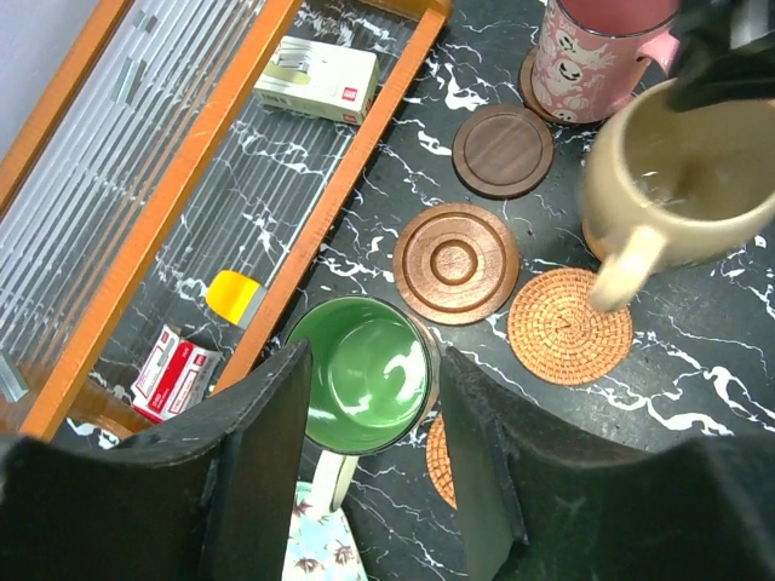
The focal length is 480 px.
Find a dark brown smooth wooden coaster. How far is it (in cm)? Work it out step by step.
Position in the image: (504, 144)
Endpoints: (453, 151), (552, 151)
Apparent size = 552 - 453 = 99 px
Real size: about 8.7 cm
Distance = focal length * real size / apparent size = 480 * 8.7 / 99 = 42.2 cm
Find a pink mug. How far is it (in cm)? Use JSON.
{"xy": [598, 45], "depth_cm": 31.2}
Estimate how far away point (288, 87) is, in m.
0.431
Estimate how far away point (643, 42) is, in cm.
30.5
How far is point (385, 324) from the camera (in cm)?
40.0
